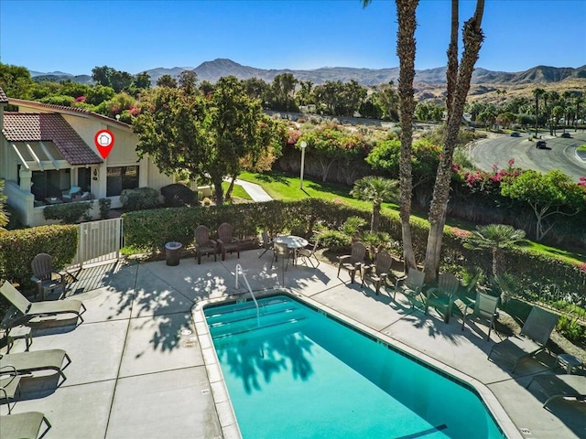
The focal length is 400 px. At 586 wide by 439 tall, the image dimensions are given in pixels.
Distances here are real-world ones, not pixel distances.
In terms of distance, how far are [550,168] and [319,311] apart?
43.8 m

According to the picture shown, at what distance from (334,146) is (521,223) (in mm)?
13774

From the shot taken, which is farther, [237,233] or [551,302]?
[237,233]

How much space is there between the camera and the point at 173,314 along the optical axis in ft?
38.1

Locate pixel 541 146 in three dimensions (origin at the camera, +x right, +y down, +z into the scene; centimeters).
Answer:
(4044, -1184, 6544)

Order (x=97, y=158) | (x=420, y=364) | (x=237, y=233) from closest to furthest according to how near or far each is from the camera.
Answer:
1. (x=420, y=364)
2. (x=237, y=233)
3. (x=97, y=158)

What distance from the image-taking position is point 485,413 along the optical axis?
27.2ft

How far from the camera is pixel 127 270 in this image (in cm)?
1458

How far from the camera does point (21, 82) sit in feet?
191

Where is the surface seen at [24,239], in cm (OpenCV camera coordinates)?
(-807, 59, 1209)

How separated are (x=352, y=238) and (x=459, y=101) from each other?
7010mm

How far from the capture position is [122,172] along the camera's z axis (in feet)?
76.7

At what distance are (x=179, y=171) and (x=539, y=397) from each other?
1760 cm

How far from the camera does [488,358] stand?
10.1m

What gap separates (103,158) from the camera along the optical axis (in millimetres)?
22281

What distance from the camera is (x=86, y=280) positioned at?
13516 millimetres

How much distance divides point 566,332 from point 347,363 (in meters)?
6.13

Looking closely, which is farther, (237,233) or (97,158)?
(97,158)

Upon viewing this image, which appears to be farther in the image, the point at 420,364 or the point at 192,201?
the point at 192,201

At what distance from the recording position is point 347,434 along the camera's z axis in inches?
307

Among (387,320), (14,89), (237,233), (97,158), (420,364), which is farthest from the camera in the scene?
(14,89)

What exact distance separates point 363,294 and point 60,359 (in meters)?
8.88

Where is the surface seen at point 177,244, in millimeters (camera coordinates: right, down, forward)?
(-4434, 964, 15398)
